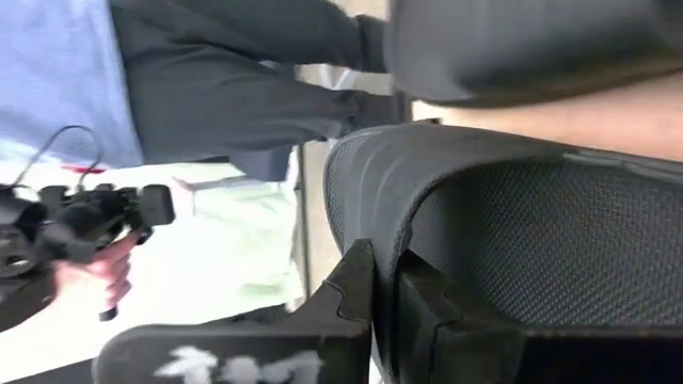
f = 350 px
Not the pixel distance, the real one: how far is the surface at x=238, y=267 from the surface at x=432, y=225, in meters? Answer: 2.019 meters
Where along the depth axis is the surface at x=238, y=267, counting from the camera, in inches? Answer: 79.0 inches
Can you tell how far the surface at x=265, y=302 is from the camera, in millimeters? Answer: 2097 millimeters
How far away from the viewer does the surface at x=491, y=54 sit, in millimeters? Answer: 120 millimeters
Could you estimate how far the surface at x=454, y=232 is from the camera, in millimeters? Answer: 134 millimeters
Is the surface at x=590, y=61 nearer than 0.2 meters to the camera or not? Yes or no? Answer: Yes
